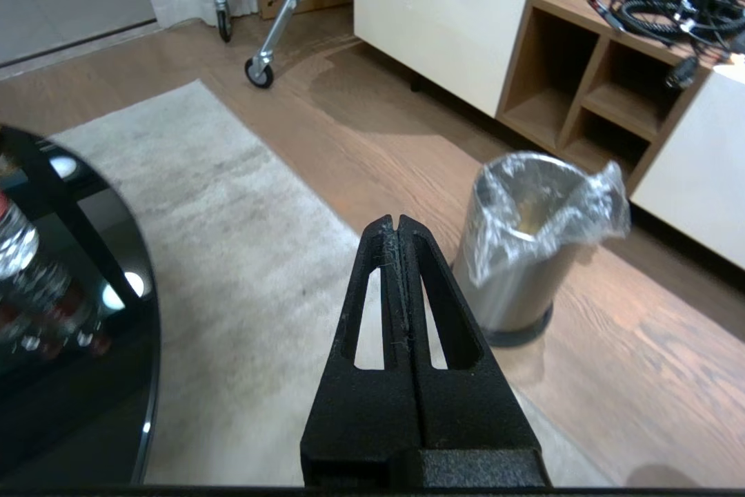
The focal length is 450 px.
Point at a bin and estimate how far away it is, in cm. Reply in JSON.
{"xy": [522, 255], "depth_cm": 59.5}
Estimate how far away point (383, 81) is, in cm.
150.4
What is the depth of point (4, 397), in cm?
33.1
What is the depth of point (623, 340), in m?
0.879
